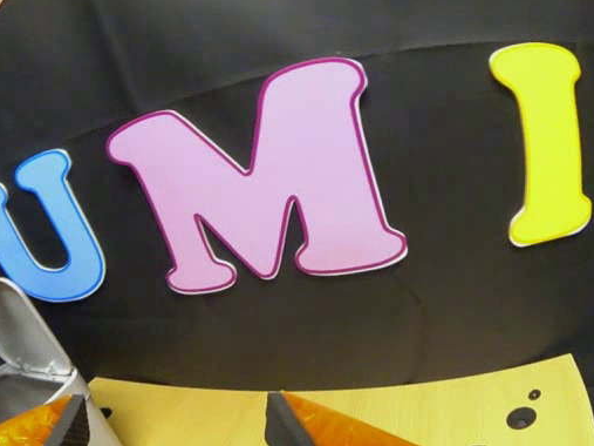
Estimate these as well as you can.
The point at (88, 356) and the black cloth wall located at (236, 337) are 39.4 cm apart.
The distance from the camera to the black cloth wall located at (236, 337) is 63.9 cm.
The range from the camera to the point at (485, 297) is 55.5 cm.
From the camera's viewpoint, the closer of the point at (307, 297) and the point at (128, 26) is the point at (128, 26).
Weighing the point at (18, 430) against the point at (88, 163) for camera distance, the nearer is the point at (18, 430).
distance from the point at (18, 430) to the point at (88, 163) is roughly 53.9 cm
The camera sees the point at (4, 147) at a depth of 52.2 cm.
The range from the camera to the point at (88, 356) is 72.5 cm.
